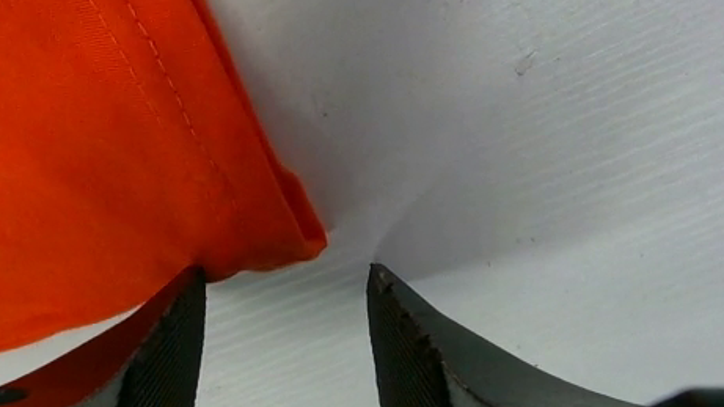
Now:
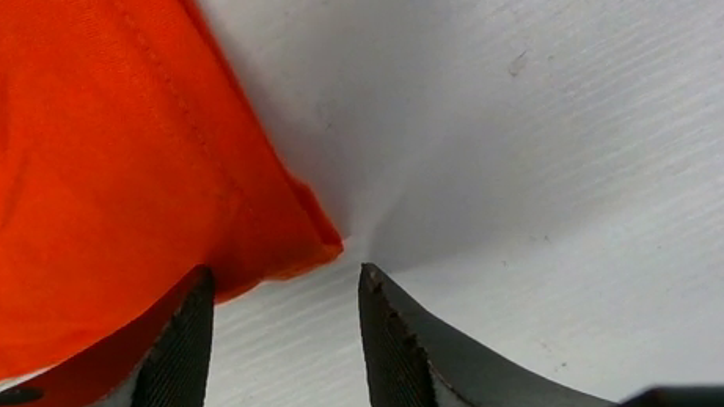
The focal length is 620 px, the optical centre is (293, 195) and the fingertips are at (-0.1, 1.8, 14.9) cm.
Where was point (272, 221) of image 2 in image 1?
[255, 211]
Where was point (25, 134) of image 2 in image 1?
out of view
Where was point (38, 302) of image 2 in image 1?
out of view
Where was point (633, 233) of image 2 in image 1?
[619, 240]
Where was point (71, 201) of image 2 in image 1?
[41, 177]
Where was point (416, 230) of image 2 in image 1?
[406, 228]
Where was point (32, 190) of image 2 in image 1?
out of view
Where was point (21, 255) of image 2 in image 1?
out of view
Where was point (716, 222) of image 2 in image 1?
[700, 233]
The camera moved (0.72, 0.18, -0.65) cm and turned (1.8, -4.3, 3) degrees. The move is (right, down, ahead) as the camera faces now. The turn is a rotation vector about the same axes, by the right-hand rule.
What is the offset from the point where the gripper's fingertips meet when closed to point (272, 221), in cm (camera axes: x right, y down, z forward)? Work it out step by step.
In image 1: (255, 211)
Lens distortion: small
Corrected for the turn = (255, 211) rotated by (-1.8, 4.3, -3) degrees = (303, 231)
Shift in x = 303 - 272 = 31 px
Pixels from centre = 303 - 293 = 10 px
Depth = (focal length * move right - pixels from centre * move ahead) / shift = (620 * 0.72 - 10 * (-0.65)) / 31 = (446.4 - (-6.5)) / 31 = 452.9 / 31 = 14.6 cm
Right of the camera = (x - centre x) * depth / focal length = (272 - 293) * 14.6 / 620 = -0.5 cm
Down from the camera = (y - centre y) * depth / focal length = (221 - 195) * 14.6 / 620 = 0.6 cm
Offset = (right, down, depth) - fingertips = (-0.5, 0.6, 14.6) - (-0.1, 1.8, 14.9) = (-0.4, -1.2, -0.3) cm
If I closed now, would that point be between the fingertips? maybe
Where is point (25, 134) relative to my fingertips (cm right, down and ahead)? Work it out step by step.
In image 1: out of view, so can't triangulate
Depth: about 13.5 cm
Right of the camera = (x - centre x) * depth / focal length = (25 - 293) * 13.5 / 620 = -5.8 cm
Down from the camera = (y - centre y) * depth / focal length = (134 - 195) * 13.5 / 620 = -1.3 cm
Offset = (right, down, depth) - fingertips = (-5.8, -1.3, 13.5) - (-0.1, 1.8, 14.9) = (-5.7, -3.1, -1.4) cm
If I closed now, would that point be between the fingertips? no
